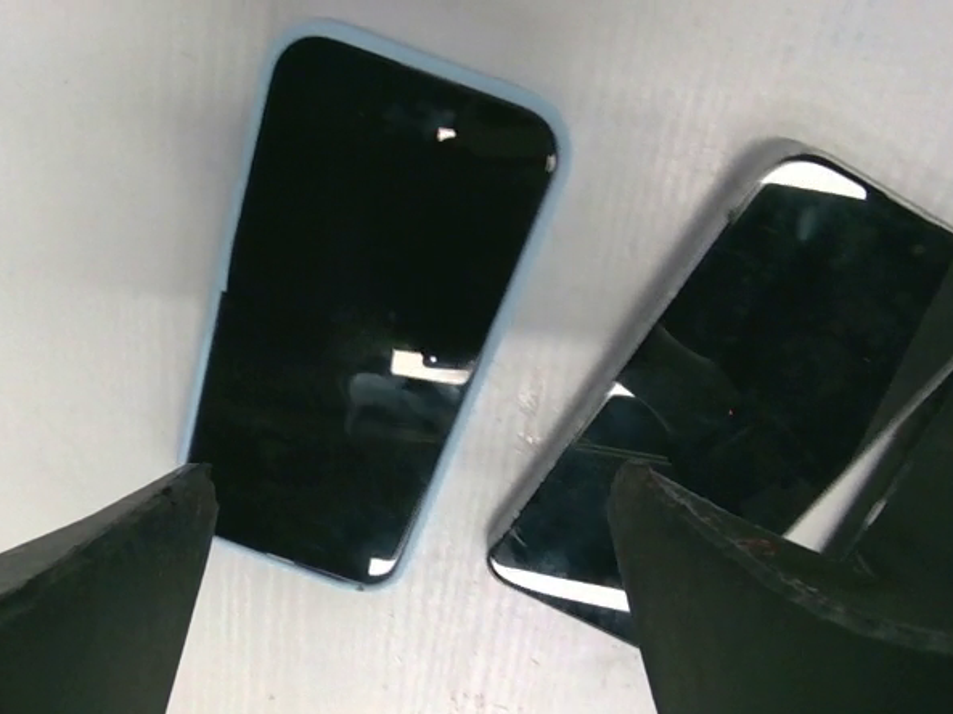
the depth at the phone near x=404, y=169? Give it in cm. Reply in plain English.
From the viewpoint of this photo, the phone near x=404, y=169 is 16.6 cm away.
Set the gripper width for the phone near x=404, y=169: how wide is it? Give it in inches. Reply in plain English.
The width across the phone near x=404, y=169 works out to 2.8 in.
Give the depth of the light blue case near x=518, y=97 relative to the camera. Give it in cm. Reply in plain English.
Seen from the camera, the light blue case near x=518, y=97 lies at a depth of 16.2 cm.
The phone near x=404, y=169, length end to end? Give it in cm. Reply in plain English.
The longest measurement of the phone near x=404, y=169 is around 14.9 cm.
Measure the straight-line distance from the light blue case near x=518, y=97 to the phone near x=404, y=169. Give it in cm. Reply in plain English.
The distance from the light blue case near x=518, y=97 to the phone near x=404, y=169 is 3.1 cm.
